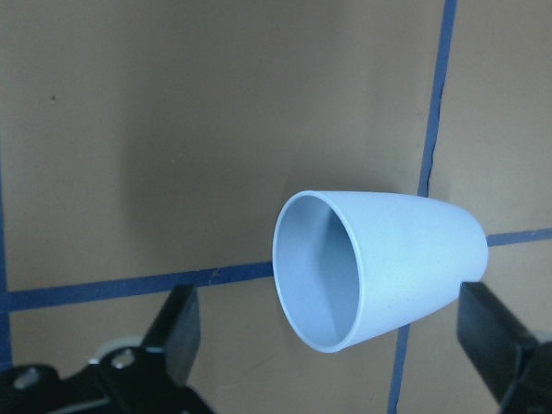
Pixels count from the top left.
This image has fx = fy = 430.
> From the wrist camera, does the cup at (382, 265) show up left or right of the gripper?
Easy: right.
